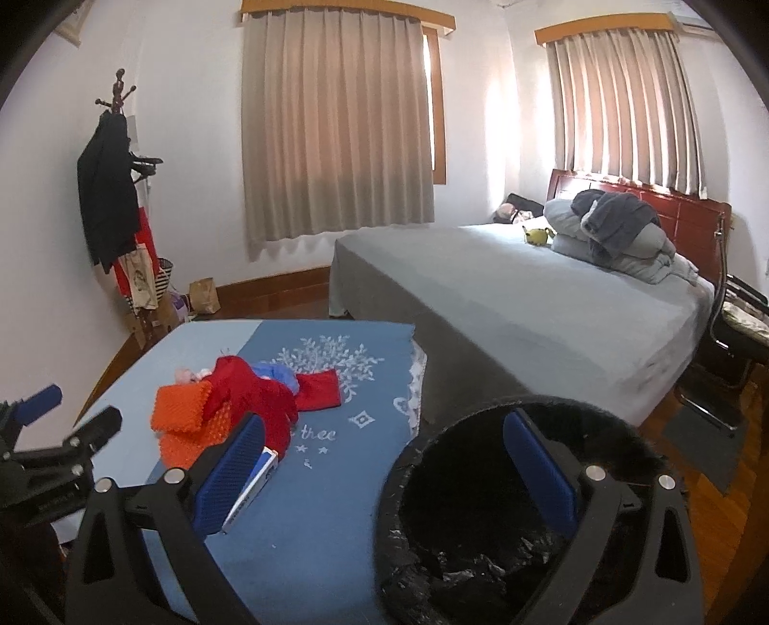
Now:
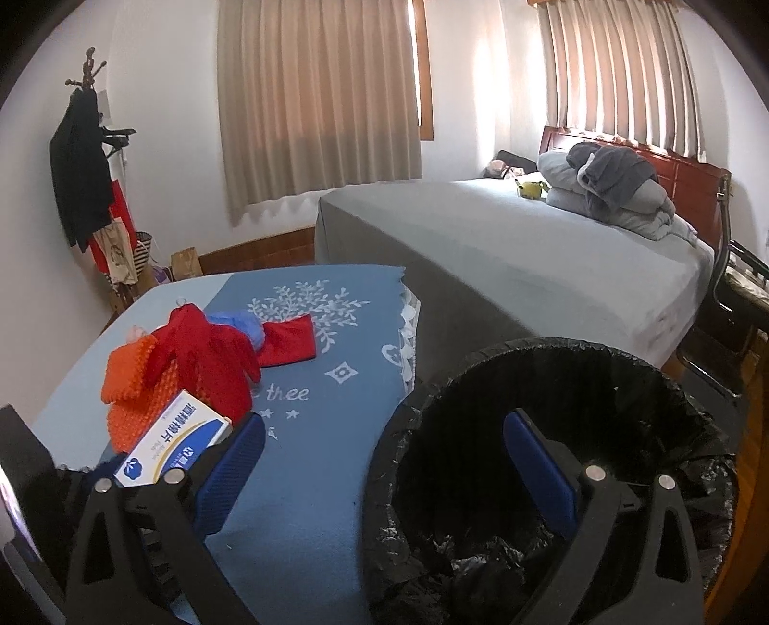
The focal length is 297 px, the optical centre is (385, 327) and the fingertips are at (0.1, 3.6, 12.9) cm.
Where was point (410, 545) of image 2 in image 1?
[410, 544]
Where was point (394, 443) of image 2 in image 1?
[401, 474]
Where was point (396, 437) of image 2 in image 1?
[402, 470]
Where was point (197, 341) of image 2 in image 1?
[247, 390]
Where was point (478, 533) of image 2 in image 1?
[467, 550]
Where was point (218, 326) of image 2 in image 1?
[264, 379]
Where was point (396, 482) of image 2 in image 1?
[402, 501]
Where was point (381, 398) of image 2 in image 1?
[391, 441]
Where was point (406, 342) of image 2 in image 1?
[413, 394]
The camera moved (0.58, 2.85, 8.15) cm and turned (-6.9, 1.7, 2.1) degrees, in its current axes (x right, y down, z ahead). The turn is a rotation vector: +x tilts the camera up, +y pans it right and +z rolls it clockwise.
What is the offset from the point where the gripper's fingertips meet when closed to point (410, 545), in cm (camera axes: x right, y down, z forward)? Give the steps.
Match in image 1: (410, 544)
Lens distortion: too large to triangulate
Estimated depth ≈ 13.5 cm
Right of the camera ≈ 1.4 cm
Down from the camera ≈ 12.5 cm
Offset = (right, down, depth) − fingertips = (1.4, 12.5, 13.5) − (0.1, 3.6, 12.9) = (1.3, 8.9, 0.6) cm
If I closed now, would that point be between the fingertips? no
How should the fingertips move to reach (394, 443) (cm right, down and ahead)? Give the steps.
Match in image 1: (401, 474)
Lens distortion: too large to triangulate
Estimated depth ≈ 19.7 cm
Right of the camera ≈ 0.6 cm
Down from the camera ≈ 8.1 cm
Offset = (right, down, depth) − fingertips = (0.6, 8.1, 19.7) − (0.1, 3.6, 12.9) = (0.5, 4.5, 6.8) cm
If I closed now, would that point be between the fingertips? no
